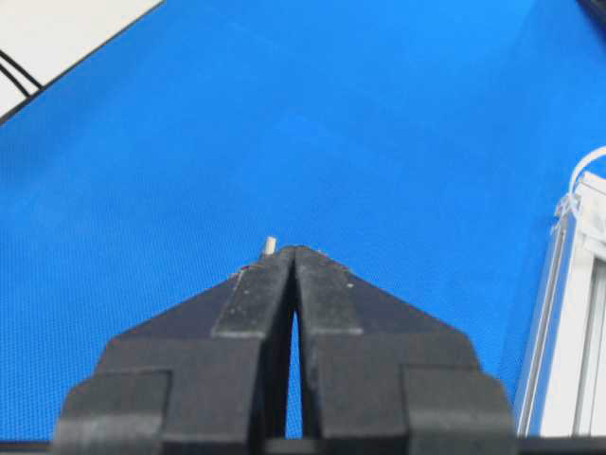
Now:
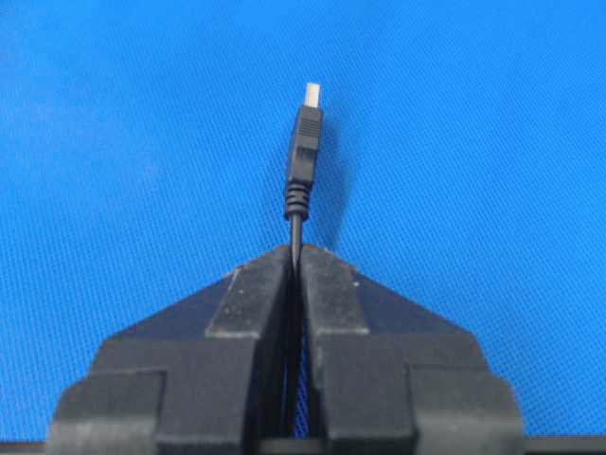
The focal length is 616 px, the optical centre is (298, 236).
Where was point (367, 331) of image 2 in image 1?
on the gripper
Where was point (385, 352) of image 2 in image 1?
on the gripper
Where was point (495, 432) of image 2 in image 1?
on the gripper
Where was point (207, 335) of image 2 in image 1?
on the gripper
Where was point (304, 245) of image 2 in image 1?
moved
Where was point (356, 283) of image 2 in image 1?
on the gripper
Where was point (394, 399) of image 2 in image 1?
on the gripper
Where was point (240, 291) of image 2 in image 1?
on the gripper
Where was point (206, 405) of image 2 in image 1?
on the gripper
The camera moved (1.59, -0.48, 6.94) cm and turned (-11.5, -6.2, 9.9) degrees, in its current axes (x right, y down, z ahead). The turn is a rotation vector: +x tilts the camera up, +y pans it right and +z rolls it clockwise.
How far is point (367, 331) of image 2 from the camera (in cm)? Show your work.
Match in image 1: it moves with the camera, so can't triangulate
Estimated depth ≈ 9.7 cm
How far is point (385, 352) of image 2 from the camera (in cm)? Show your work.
Match in image 1: it moves with the camera, so can't triangulate
Estimated depth ≈ 8.8 cm
